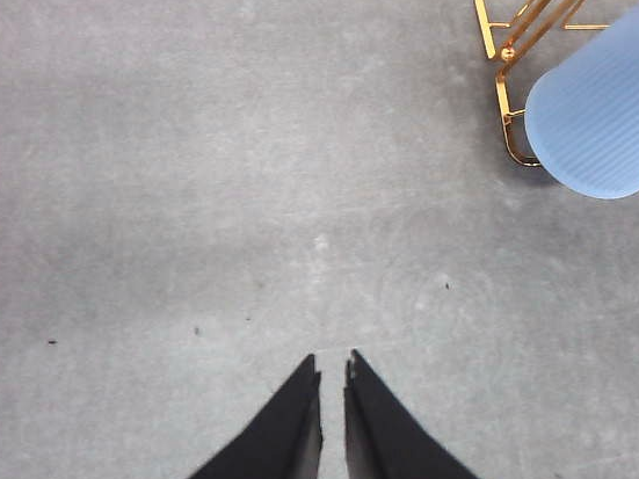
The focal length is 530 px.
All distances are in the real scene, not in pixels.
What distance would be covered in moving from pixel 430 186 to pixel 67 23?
0.240 meters

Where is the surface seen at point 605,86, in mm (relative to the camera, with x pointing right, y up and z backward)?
(134, 72, -246)

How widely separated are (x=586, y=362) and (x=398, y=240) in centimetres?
13.5

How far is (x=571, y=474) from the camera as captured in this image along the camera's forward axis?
0.979 feet

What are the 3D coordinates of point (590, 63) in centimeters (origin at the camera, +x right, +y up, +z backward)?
(13.1, 8.5, -25.4)

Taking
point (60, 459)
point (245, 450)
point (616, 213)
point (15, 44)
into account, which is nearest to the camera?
point (245, 450)

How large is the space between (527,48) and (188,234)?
225 millimetres

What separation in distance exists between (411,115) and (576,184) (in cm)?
10.9

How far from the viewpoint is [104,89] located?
1.037 ft

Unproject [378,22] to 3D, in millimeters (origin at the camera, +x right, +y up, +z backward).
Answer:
(39, 144, -350)

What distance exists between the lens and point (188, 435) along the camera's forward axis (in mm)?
279

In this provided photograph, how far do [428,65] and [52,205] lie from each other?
24.5cm

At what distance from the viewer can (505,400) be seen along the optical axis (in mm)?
304

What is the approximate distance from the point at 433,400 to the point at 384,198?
122 millimetres

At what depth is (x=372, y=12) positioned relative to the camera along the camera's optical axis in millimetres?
351

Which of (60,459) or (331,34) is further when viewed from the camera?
(331,34)

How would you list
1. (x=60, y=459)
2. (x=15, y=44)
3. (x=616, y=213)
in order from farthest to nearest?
(x=616, y=213) → (x=15, y=44) → (x=60, y=459)

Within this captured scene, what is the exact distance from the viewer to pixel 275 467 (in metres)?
0.079

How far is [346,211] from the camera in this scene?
0.318 metres

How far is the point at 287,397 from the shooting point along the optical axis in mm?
103

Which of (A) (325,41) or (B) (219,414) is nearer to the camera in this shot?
(B) (219,414)

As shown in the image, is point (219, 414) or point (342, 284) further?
point (342, 284)

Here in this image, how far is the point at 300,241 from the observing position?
31.0 cm
